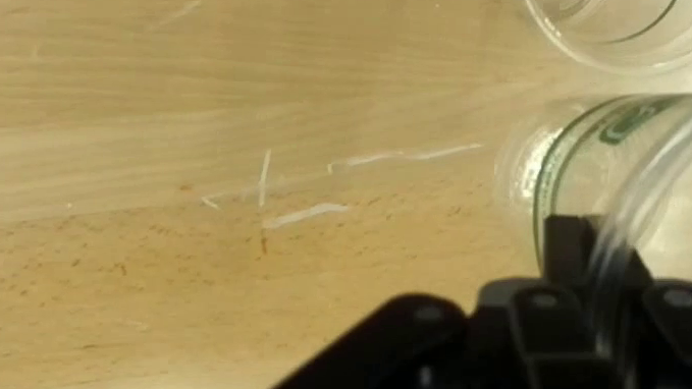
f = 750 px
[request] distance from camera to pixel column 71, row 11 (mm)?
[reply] 362
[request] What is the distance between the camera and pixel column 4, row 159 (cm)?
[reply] 37.5
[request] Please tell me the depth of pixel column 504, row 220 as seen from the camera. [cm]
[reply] 38.3
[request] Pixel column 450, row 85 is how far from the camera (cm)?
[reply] 37.0
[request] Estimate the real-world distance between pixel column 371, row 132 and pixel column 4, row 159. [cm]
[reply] 16.8
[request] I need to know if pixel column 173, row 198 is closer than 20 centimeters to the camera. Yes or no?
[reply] No.
